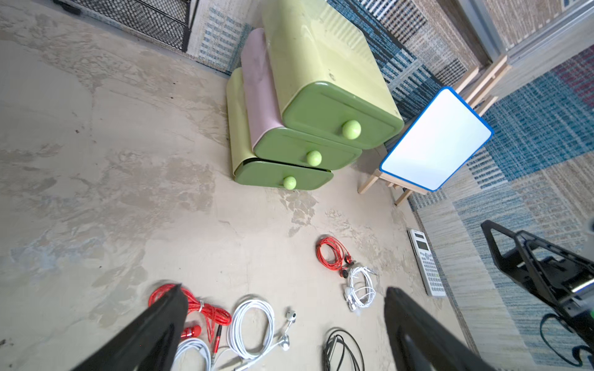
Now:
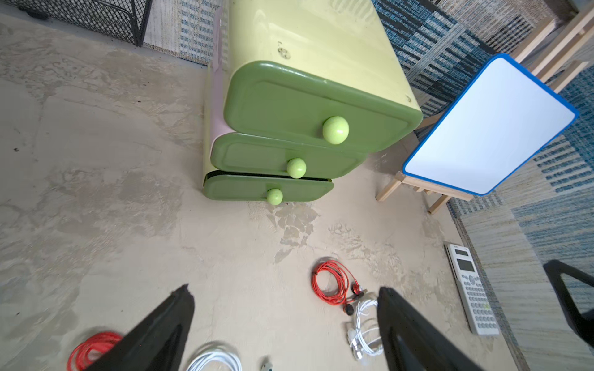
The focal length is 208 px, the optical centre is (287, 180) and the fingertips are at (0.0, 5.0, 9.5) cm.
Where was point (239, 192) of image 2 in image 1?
[263, 177]
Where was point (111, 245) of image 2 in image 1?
[164, 216]
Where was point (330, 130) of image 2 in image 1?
[348, 129]
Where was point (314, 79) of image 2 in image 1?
[348, 95]
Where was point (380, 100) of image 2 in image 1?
[381, 112]
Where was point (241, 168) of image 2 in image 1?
[273, 157]
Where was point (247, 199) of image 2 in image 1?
[265, 185]
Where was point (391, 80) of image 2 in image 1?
[384, 98]
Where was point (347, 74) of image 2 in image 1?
[363, 93]
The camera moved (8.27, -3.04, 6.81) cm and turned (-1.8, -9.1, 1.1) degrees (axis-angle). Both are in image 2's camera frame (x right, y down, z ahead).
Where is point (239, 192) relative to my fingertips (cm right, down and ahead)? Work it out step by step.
In image 1: (263, 177)
Lens distortion: small
Without the rotation = (263, 177) rotated by (1.8, 9.1, -1.1) degrees = (296, 171)
Shift in x = 296 - 239 = 57 px
Pixels from centre = 296 - 287 = 9 px
Depth = (focal length * move right - pixels from centre * move ahead) / shift = (208 * 8.27 - 9 * 6.81) / 57 = (1720.16 - 61.29) / 57 = 1658.87 / 57 = 29.1 cm
Right of the camera ≈ -6.6 cm
Down from the camera ≈ 1.5 cm
From the fingertips = (right, down, depth) - fingertips = (-6.6, 1.5, 29.1) - (0.0, 5.0, 9.5) = (-6.6, -3.5, 19.6) cm
Between the fingers? no
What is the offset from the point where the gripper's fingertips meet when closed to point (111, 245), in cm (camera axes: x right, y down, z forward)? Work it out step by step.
In image 1: (164, 216)
Lens distortion: small
Without the rotation = (164, 216) rotated by (1.8, 9.1, -1.1) degrees = (206, 209)
Shift in x = 206 - 111 = 95 px
Pixels from centre = 206 - 287 = -81 px
Depth = (focal length * move right - pixels from centre * move ahead) / shift = (208 * 8.27 - (-81) * 6.81) / 95 = (1720.16 - (-551.61)) / 95 = 2271.77 / 95 = 23.9 cm
Right of the camera ≈ -20.2 cm
Down from the camera ≈ 7.0 cm
From the fingertips = (right, down, depth) - fingertips = (-20.2, 7.0, 23.9) - (0.0, 5.0, 9.5) = (-20.2, 2.0, 14.4) cm
Between the fingers? no
